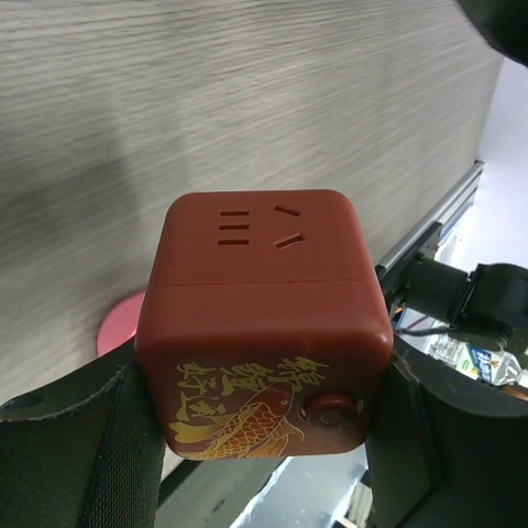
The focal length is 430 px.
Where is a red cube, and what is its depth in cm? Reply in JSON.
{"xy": [263, 341], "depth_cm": 9.3}
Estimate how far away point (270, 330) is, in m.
0.094
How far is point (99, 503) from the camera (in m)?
0.083
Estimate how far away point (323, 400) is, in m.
0.105
